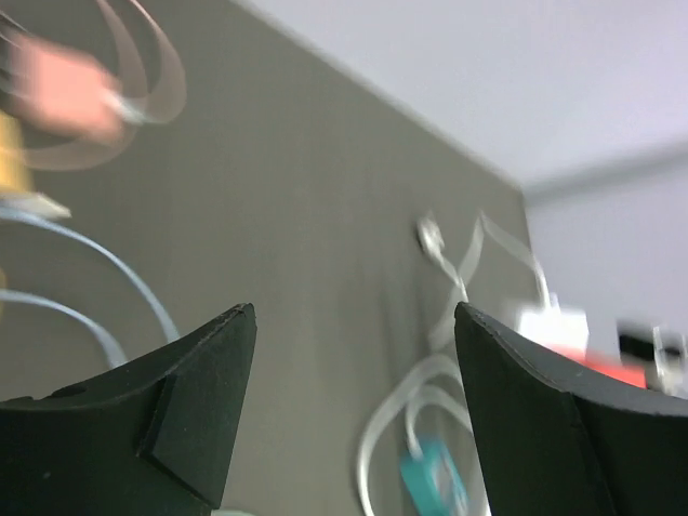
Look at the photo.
distant one of the spot at x=140, y=157, the spot at x=312, y=211 = the spot at x=312, y=211
the spot at x=27, y=343 vs the spot at x=127, y=396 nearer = the spot at x=127, y=396
the spot at x=459, y=288 vs the spot at x=92, y=445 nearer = the spot at x=92, y=445
the spot at x=568, y=445 to the spot at x=312, y=211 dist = 36.5cm
the spot at x=568, y=445 camera distance = 6.8cm
